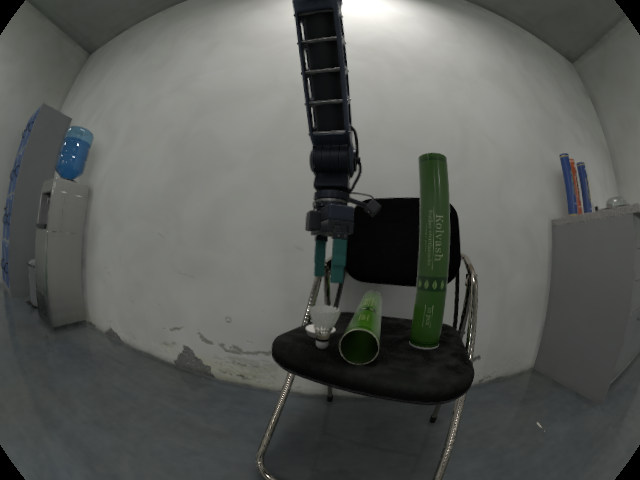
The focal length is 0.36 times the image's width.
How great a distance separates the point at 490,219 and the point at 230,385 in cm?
145.1

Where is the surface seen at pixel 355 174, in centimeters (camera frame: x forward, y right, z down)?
(91.9, 14.8, -27.2)

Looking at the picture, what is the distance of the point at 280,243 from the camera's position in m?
0.916

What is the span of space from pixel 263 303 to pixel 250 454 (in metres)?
0.597

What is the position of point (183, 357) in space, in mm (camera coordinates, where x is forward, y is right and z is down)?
(906, -688, 592)

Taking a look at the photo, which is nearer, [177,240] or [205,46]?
[177,240]

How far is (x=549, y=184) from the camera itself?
0.865 metres

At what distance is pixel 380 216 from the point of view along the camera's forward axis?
78.5 centimetres

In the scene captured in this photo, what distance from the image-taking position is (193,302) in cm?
91.9

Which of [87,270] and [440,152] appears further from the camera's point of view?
[87,270]

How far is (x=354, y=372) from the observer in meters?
0.331

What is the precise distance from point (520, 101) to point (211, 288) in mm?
2142

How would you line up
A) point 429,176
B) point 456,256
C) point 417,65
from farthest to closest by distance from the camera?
point 417,65
point 456,256
point 429,176

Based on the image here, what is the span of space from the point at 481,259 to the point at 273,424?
41.03 inches

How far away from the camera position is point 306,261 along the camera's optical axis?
0.907 meters

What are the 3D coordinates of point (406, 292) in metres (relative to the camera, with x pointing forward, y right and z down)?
(0.880, 0.356, 0.216)

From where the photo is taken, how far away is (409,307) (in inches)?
34.48

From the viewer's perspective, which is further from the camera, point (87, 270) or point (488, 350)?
point (87, 270)

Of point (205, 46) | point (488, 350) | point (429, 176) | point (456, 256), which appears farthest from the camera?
point (205, 46)

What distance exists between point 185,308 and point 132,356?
0.504 metres

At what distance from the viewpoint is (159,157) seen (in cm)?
97.6

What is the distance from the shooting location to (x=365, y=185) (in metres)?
0.914

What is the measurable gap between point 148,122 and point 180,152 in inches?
17.17
